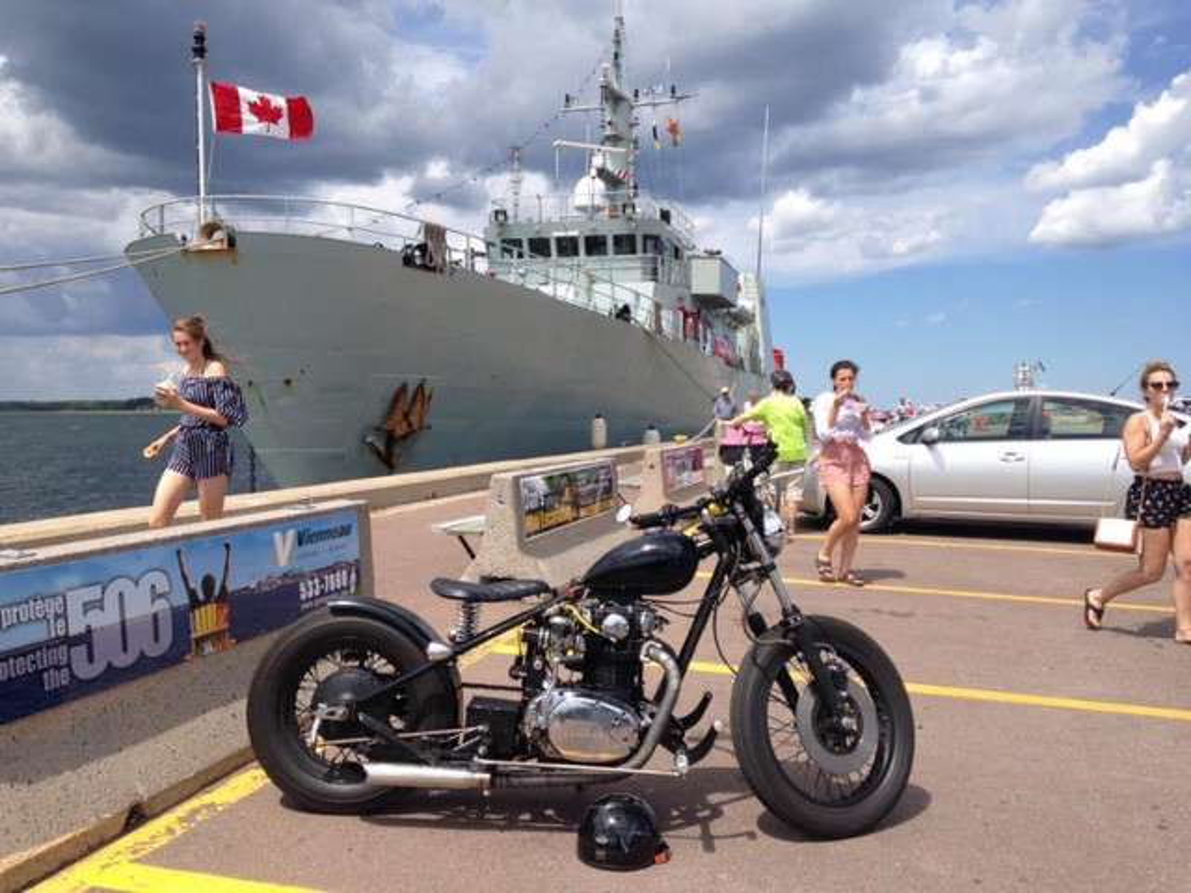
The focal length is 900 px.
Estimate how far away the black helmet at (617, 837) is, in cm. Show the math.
Edges: (576, 845), (668, 845)
Actual span ≈ 28.4 cm
Span in the image = 668 − 576 = 92 px
Depth = focal length × actual span ÷ span in the image = 900 × 28.4 ÷ 92 = 277.8 cm
